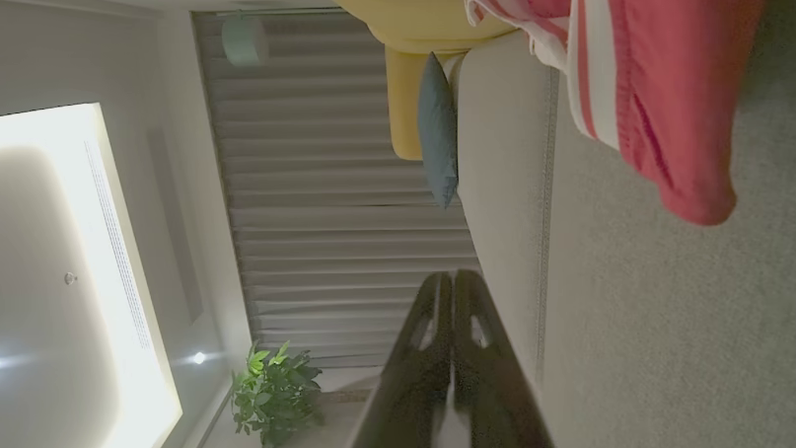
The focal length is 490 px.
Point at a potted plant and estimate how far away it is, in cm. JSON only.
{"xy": [276, 396], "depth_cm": 351.8}
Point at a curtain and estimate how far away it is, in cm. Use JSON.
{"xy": [329, 200], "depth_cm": 393.0}
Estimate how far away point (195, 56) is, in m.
3.462
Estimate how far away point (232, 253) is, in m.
3.994
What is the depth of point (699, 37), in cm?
11.1
